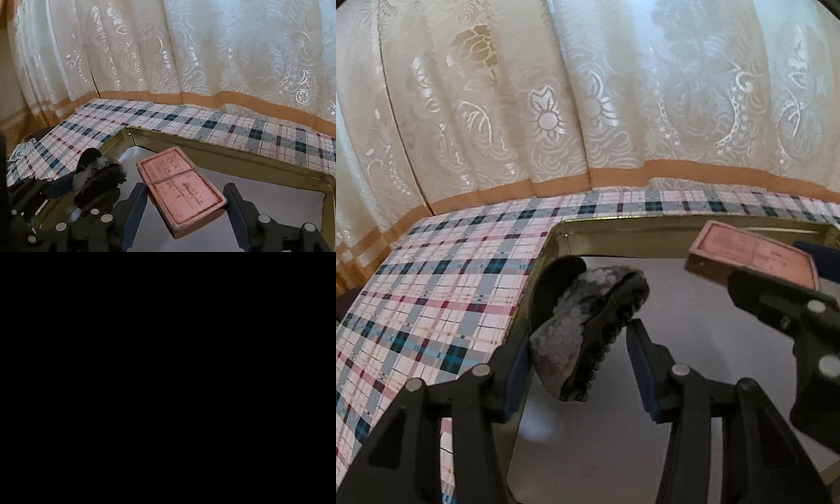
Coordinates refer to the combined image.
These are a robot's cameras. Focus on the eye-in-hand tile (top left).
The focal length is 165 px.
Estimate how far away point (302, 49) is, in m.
0.17
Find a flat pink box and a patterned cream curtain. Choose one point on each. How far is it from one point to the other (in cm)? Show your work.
Flat pink box: at (182, 192), depth ~ 11.1 cm
Patterned cream curtain: at (210, 38), depth ~ 25.0 cm
Difference in the image plane ~ 22.6 cm
Depth difference = 25.0 - 11.1 = 13.9 cm
Distance = sqrt(difference in the image plane**2 + depth difference**2) = sqrt(22.6**2 + 13.9**2) = 26.5 cm
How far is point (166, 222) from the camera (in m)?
0.10
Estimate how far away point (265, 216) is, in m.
0.07
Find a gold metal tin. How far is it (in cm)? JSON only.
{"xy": [235, 158], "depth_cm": 18.2}
